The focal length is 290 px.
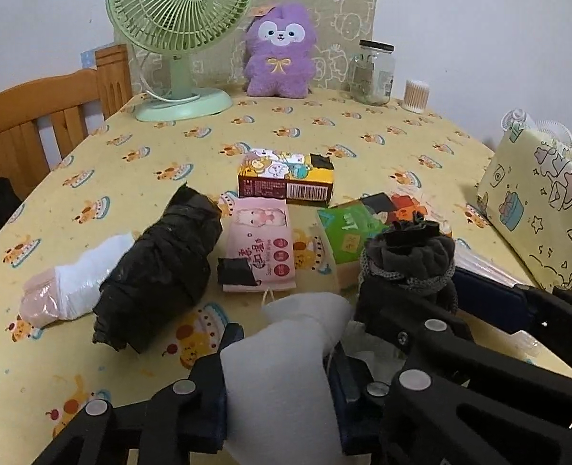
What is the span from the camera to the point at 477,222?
238mm

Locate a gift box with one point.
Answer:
[571, 219]

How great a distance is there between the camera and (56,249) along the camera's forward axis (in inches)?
6.93

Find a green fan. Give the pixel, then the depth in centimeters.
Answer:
[179,28], 30.5 centimeters

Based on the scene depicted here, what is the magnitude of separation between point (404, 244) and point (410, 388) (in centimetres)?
7.4

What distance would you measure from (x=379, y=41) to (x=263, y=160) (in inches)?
22.93

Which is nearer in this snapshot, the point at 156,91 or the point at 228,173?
the point at 228,173

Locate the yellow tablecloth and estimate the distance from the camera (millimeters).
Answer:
(93, 190), 243 millimeters

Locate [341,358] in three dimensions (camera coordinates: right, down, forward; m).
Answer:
(0.018, 0.040, 0.088)

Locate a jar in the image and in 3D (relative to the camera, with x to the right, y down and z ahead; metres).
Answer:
(373,72), at (0.179, -0.331, 0.523)

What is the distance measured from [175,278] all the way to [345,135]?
321 mm

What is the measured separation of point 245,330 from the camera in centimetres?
14.1

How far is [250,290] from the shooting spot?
156mm

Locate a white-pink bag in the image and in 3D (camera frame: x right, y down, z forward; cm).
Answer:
(70, 281), at (-12.3, 2.5, 13.3)

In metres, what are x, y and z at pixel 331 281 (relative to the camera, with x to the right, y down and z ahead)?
(0.027, 0.029, 0.172)

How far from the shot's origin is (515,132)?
193 millimetres

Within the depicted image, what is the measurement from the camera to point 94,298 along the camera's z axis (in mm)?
137

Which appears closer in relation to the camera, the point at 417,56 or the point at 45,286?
the point at 45,286

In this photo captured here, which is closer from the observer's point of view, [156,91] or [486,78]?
[156,91]

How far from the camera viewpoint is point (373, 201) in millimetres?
180

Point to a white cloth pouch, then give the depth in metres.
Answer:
(289, 401), 0.072 metres

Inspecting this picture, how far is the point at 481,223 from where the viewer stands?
239 mm

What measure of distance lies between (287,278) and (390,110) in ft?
1.718
